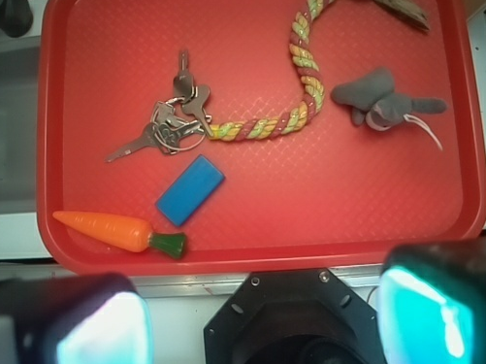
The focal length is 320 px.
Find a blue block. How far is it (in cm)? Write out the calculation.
Position in the image: (190, 190)
Endpoints: (166, 217), (213, 165)
Size in pixels = √((213 − 166)² + (217 − 165)²) = 70 px
Actual size ≈ 5.9 cm
Distance = focal length × actual size ÷ size in pixels = 320 × 5.9 ÷ 70 = 27.0 cm
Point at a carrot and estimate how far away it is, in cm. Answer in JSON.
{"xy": [117, 230], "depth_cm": 26.4}
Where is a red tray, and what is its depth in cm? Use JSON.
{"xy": [263, 260], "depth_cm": 25.8}
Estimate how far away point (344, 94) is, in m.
0.268
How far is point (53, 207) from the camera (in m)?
0.273
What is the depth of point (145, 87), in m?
0.289
